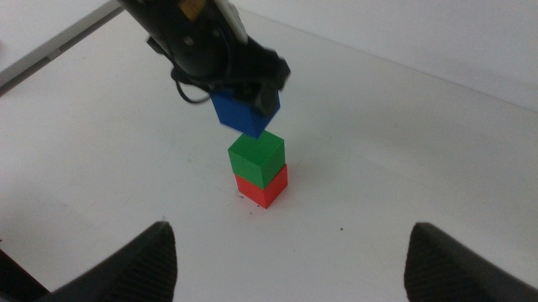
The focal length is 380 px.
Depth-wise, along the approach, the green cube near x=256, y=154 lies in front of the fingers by 326 mm.
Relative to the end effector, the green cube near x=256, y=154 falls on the left.
